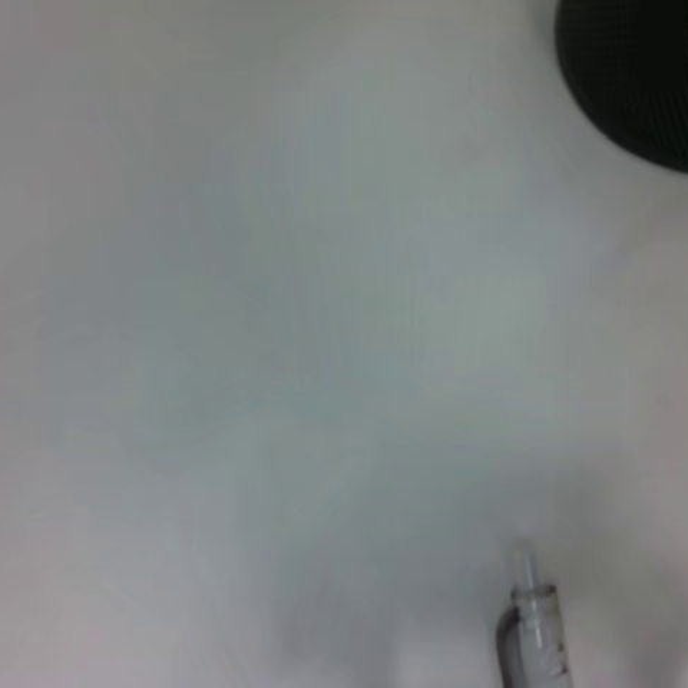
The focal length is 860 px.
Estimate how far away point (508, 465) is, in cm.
21.9
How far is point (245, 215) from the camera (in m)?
0.233
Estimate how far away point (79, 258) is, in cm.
23.1
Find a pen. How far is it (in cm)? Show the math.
Location: (533, 637)
Endpoints: (496, 628), (560, 618)
Size in pixels = √((560 - 496)² + (628 - 618)²) = 65 px
True size ≈ 1.5 cm
Depth = focal length · true size / size in pixels = 860 · 1.5 / 65 = 19.8 cm
